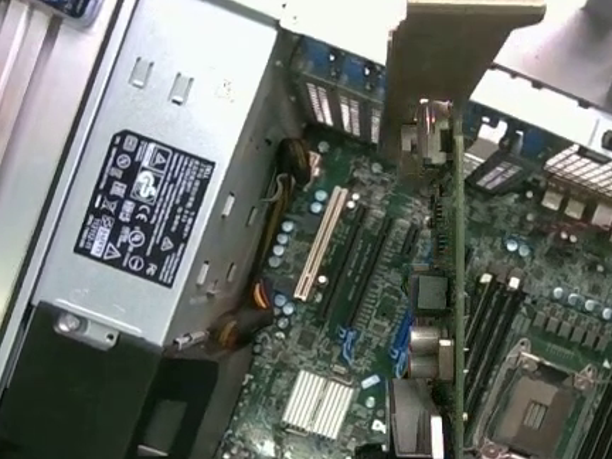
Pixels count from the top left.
> Is a left pan the correct fix for the motherboard @ (556, 326) being off-centre?
no
> If this photo were rotated 360 degrees, which side would the power supply be on, left or right?
left
> Suppose a robot drags the power supply a little to the right. Relative to the image, is that away from the centre or toward the centre?
toward the centre
